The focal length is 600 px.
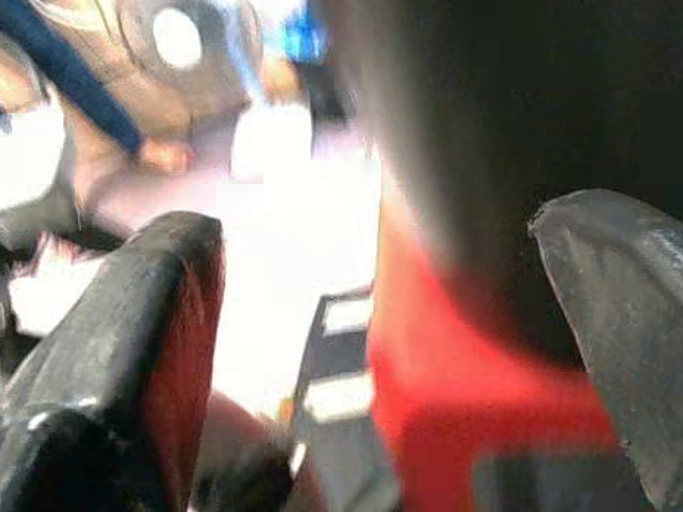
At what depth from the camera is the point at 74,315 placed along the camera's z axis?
0.217ft

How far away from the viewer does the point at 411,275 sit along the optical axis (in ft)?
1.372

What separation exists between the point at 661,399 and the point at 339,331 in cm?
86.3

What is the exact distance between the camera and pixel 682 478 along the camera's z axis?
0.223 ft

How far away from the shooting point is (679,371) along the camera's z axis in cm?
6.6

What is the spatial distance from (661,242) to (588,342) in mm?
22

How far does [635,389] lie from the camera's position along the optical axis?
2.99 inches

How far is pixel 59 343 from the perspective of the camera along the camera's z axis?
0.206 feet

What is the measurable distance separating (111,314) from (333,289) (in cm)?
110.9

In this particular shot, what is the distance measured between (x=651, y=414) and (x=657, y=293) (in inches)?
0.62

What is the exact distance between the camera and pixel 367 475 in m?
0.786

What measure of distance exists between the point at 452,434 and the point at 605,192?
0.992 feet

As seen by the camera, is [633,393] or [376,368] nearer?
[633,393]

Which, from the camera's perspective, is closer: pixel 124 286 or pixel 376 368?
pixel 124 286

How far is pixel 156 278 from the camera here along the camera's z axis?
0.231 feet

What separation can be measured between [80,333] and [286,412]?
0.869m

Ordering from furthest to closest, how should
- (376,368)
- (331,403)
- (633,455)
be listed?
(331,403), (376,368), (633,455)

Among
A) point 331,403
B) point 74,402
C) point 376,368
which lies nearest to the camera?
point 74,402

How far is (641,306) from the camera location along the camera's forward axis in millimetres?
72

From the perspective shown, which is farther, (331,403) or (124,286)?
(331,403)

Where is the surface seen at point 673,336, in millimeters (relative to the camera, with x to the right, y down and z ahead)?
(37, 9, 66)

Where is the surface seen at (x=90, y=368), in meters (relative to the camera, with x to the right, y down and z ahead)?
(-0.025, 0.011, 0.060)

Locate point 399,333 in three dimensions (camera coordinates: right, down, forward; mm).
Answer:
(38, 50, 396)
